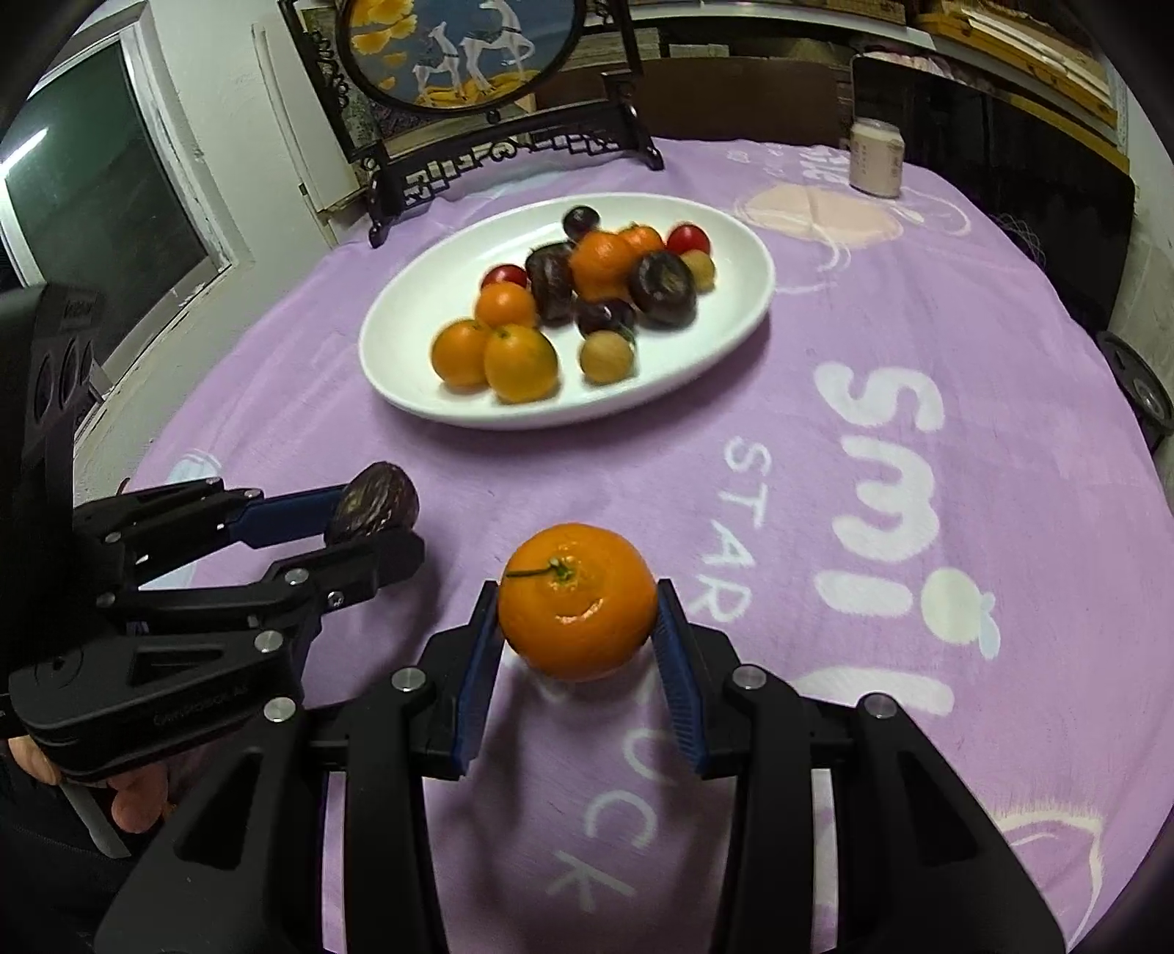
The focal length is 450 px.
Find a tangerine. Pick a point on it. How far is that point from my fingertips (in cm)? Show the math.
Where the fingertips would meet: pixel (585, 604), depth ≈ 12.9 cm
Tangerine: pixel (577, 594), depth ≈ 9.7 cm
Ahead = object depth - fingertip depth = 9.7 - 12.9 = -3.2 cm
Right of the fingertips ≈ -0.2 cm
Down from the fingertips ≈ -1.1 cm
Distance = sqrt(ahead^2 + right^2 + down^2) = sqrt((-3.2)^2 + (-0.2)^2 + (-1.1)^2) = 3.4 cm
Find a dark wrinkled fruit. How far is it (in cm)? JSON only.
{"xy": [381, 498], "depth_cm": 14.7}
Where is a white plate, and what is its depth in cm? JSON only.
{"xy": [434, 293], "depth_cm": 30.1}
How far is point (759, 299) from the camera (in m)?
0.197
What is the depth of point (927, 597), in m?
0.127
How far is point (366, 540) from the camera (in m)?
0.128
